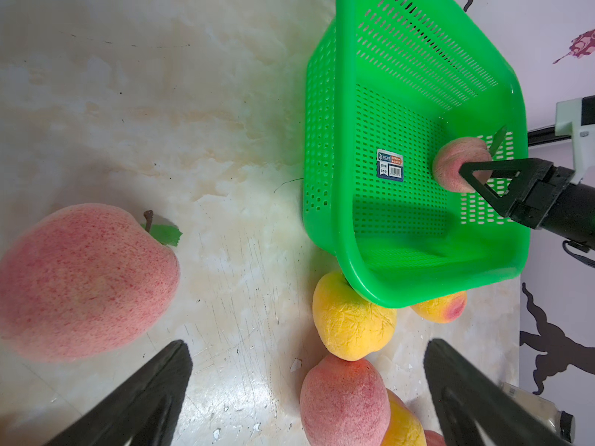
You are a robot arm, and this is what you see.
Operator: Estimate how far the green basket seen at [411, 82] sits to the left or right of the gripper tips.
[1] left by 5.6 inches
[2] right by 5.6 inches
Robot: [2] right by 5.6 inches
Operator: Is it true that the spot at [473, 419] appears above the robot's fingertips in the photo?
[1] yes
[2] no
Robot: [2] no
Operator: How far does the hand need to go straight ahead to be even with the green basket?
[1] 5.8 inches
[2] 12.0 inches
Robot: [2] 12.0 inches
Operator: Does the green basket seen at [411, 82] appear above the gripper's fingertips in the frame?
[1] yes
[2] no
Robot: [1] yes
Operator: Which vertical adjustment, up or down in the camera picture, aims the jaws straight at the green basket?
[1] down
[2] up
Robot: [2] up
